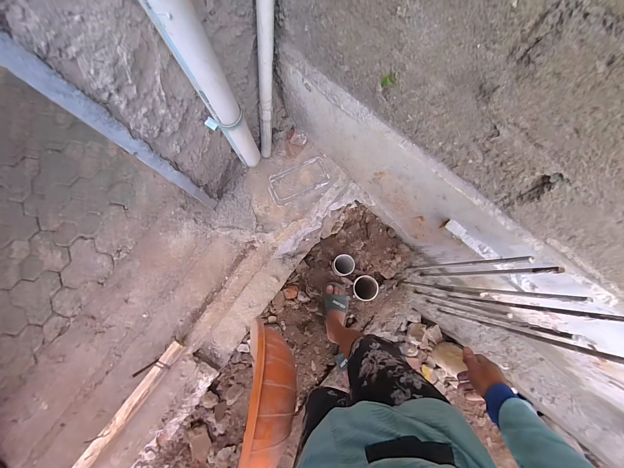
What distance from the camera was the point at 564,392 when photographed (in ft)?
4.06

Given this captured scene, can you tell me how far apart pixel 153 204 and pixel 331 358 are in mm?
1041

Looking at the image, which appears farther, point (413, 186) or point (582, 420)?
point (582, 420)

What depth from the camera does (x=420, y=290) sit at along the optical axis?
127.2 centimetres

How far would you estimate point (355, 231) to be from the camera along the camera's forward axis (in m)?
1.39

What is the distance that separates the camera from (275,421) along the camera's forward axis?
553mm

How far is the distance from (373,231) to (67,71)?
3.881ft

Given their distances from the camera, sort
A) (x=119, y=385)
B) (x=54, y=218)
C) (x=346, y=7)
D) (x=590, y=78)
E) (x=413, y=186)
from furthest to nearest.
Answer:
(x=54, y=218)
(x=119, y=385)
(x=413, y=186)
(x=346, y=7)
(x=590, y=78)

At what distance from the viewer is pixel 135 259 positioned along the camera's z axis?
1.06 m

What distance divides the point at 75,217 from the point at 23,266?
27.0 cm

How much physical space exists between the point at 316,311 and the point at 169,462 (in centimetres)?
89.5

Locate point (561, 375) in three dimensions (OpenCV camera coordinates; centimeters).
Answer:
(114.3, 64.9, 124.1)

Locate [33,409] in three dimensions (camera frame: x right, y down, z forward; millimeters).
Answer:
(-1029, 646, 1002)

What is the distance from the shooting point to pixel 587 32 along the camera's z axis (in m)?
0.33

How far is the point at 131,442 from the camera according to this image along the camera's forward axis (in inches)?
40.80

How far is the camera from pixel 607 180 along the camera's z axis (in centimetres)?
46.5

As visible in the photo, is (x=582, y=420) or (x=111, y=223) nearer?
(x=111, y=223)

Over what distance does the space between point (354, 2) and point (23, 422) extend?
1.69 m

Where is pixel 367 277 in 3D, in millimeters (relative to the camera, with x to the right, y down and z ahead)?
(263, 205, 1287)

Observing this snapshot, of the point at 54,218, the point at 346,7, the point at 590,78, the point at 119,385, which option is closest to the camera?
the point at 590,78

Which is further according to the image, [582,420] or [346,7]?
[582,420]

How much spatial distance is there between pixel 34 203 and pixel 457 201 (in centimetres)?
164.9

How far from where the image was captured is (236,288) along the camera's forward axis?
1102 mm
